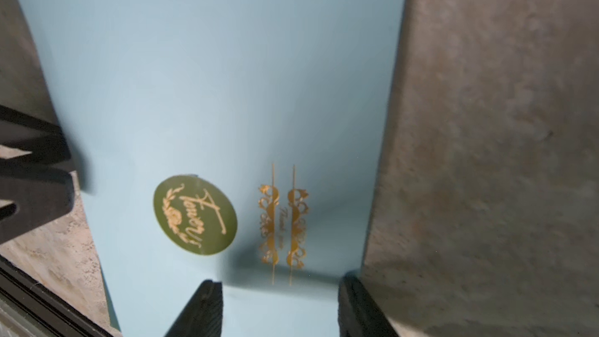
[request] Compute the lateral displacement of the light blue envelope at [213, 58] from the center of the fingertips.
[reply] About 18 mm left, I think.
[request] Work out how much the end effector should move sideways and vertically to point at the round olive-green sticker at [196, 216].
[reply] 30 mm left and 14 mm up to line up with the round olive-green sticker at [196, 216].
[request] In the direction the gripper is pointing, how far off is the light blue envelope at [213, 58]?
[reply] 16 mm.
